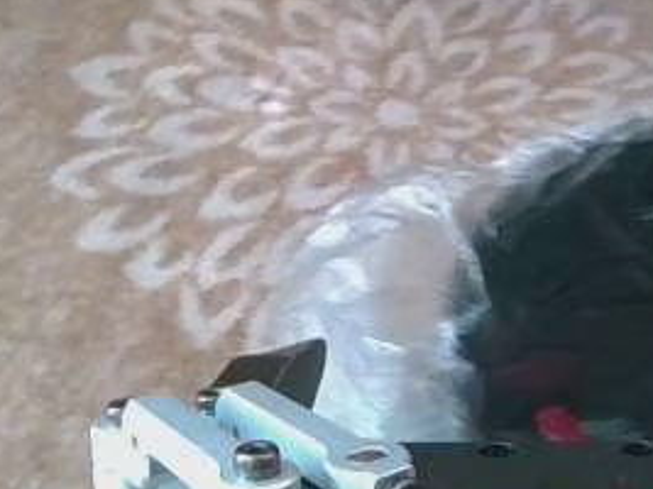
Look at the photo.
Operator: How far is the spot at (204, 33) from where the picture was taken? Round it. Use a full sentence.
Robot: The z-distance from the camera to the spot at (204, 33) is 0.73 metres.
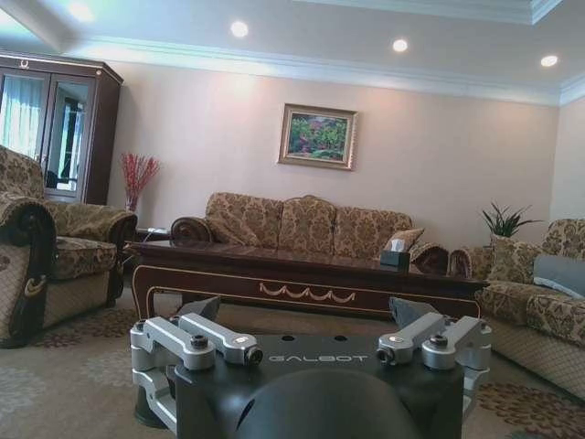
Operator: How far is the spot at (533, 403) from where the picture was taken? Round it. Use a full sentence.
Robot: The z-distance from the camera to the spot at (533, 403) is 1.55 metres.
